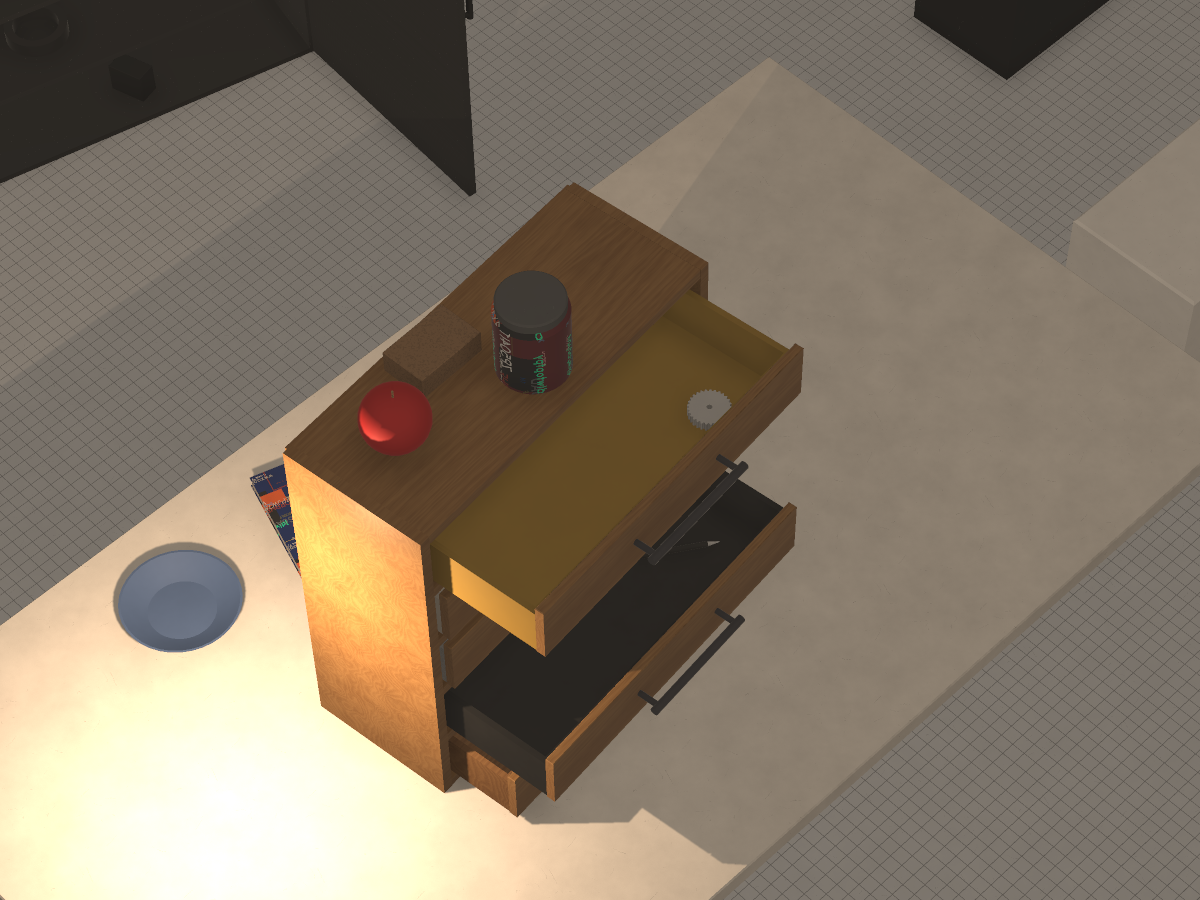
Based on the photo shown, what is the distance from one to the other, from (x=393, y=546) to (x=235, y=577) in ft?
1.915

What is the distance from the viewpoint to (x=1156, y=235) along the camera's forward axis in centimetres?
482.0

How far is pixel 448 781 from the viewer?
3811 mm

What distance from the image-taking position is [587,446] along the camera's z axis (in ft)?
11.831

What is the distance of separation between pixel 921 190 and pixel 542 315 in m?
1.103

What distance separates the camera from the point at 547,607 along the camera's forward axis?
337.5cm

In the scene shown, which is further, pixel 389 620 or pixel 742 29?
pixel 742 29

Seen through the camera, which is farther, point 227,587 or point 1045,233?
point 1045,233

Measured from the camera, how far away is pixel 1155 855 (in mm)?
4475

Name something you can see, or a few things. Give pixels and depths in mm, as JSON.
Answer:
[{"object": "gear", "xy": [707, 408], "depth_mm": 3630}, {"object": "jar", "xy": [532, 332], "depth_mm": 3439}]

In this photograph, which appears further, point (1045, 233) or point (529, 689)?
point (1045, 233)

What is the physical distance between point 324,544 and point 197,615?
461 millimetres

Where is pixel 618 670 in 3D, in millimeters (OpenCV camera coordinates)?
(22, 264, 3783)

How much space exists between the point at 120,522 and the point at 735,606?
4.450ft

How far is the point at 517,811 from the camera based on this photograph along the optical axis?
12.367ft

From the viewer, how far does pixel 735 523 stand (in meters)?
3.911

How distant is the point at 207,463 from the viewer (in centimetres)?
491.0

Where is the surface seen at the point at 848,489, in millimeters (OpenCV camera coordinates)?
(321, 51, 4087)
